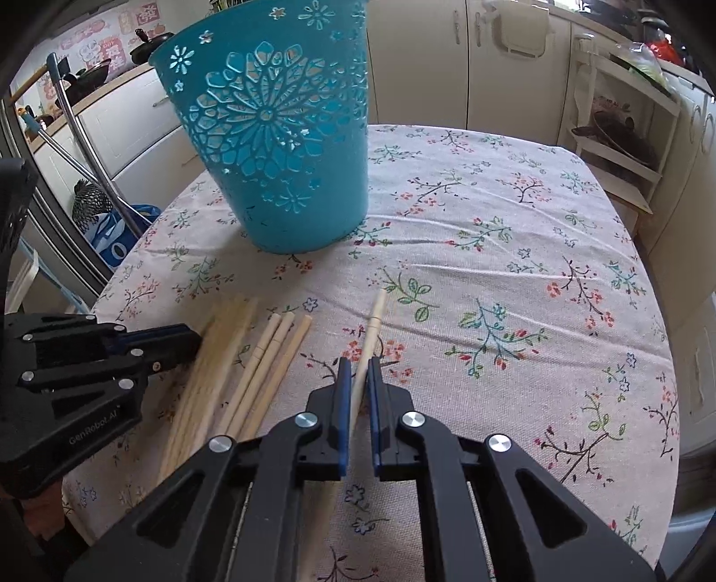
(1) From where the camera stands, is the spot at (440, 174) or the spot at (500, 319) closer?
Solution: the spot at (500, 319)
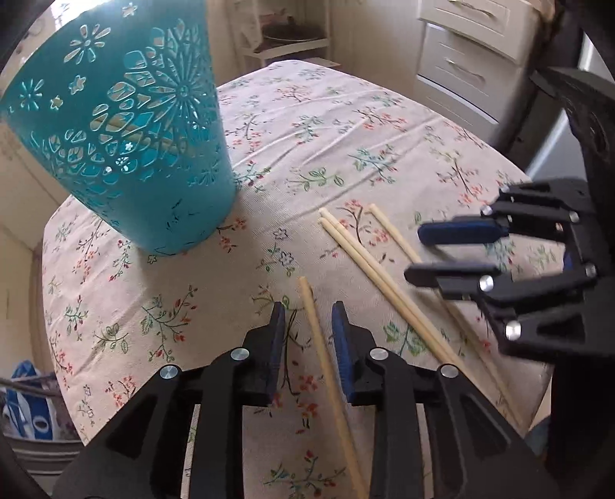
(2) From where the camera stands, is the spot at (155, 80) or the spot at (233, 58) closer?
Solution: the spot at (155, 80)
